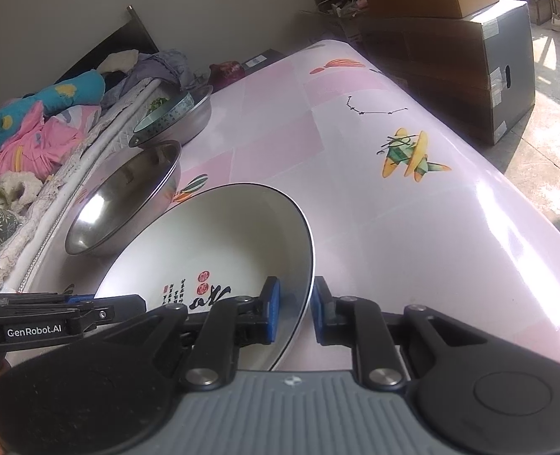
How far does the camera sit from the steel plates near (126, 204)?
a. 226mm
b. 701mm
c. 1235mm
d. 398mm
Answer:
d
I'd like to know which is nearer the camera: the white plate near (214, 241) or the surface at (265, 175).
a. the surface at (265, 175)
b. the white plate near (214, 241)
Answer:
b
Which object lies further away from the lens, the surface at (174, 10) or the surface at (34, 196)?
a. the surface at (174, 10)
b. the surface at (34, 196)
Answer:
a
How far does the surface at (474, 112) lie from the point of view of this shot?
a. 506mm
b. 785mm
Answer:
b
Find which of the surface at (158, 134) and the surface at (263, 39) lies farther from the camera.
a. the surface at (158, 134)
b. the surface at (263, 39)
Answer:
b
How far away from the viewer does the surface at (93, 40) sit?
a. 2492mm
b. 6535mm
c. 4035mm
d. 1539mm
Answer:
d
